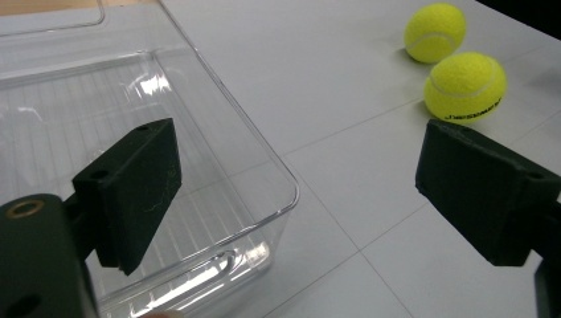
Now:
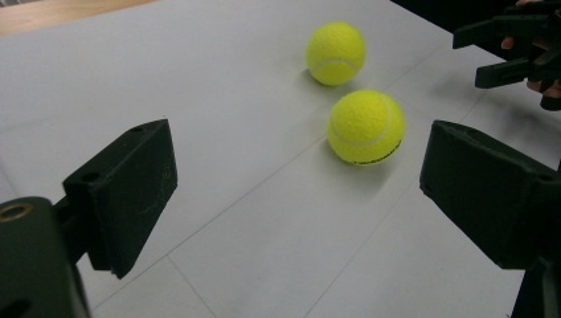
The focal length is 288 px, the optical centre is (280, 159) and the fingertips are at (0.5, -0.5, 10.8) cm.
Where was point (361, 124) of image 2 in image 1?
[464, 76]
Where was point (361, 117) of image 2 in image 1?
[465, 70]
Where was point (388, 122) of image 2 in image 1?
[491, 76]
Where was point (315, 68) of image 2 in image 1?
[413, 43]
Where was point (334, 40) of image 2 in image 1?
[437, 16]
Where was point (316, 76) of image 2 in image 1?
[412, 53]
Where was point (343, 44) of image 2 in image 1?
[446, 19]
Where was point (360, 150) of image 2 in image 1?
[459, 101]
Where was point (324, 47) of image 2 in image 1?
[427, 21]
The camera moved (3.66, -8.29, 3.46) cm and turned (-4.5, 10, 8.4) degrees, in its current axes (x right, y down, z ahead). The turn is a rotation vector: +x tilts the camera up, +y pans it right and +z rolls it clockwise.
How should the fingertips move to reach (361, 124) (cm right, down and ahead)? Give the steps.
Same point in image 1: (464, 76)
Lens distortion: small
Without the rotation = (464, 76) rotated by (4.5, -10, -8.4) degrees = (389, 38)
Disparity in y = 38 − 124 = -86 px
Pixels from centre = 38 − 159 = -121 px
Depth = (focal length × move down − pixels from centre × move ahead) ÷ disparity = (288 × (-8.29) − (-121) × 3.46) ÷ (-86) = (-2387.52 − (-418.66)) ÷ (-86) = -1968.86 ÷ (-86) = 22.9 cm
Right of the camera = (x − centre x) × depth ÷ focal length = (361 − 280) × 22.9 ÷ 288 = 6.4 cm
Down from the camera = (y − centre y) × depth ÷ focal length = (124 − 159) × 22.9 ÷ 288 = -2.8 cm
Offset = (right, down, depth) − fingertips = (6.4, -2.8, 22.9) − (0.5, -0.5, 10.8) = (5.9, -2.3, 12.1) cm
Between the fingers? no
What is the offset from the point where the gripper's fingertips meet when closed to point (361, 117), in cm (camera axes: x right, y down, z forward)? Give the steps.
Same point in image 1: (465, 70)
Lens distortion: small
Without the rotation = (465, 70) rotated by (4.5, -10, -8.4) degrees = (390, 32)
Disparity in y = 32 − 117 = -85 px
Pixels from centre = 32 − 159 = -127 px
Depth = (focal length × move down − pixels from centre × move ahead) ÷ disparity = (288 × (-8.29) − (-127) × 3.46) ÷ (-85) = (-2387.52 − (-439.42)) ÷ (-85) = -1948.1 ÷ (-85) = 22.9 cm
Right of the camera = (x − centre x) × depth ÷ focal length = (361 − 280) × 22.9 ÷ 288 = 6.4 cm
Down from the camera = (y − centre y) × depth ÷ focal length = (117 − 159) × 22.9 ÷ 288 = -3.3 cm
Offset = (right, down, depth) − fingertips = (6.4, -3.3, 22.9) − (0.5, -0.5, 10.8) = (5.9, -2.8, 12.1) cm
Between the fingers? no
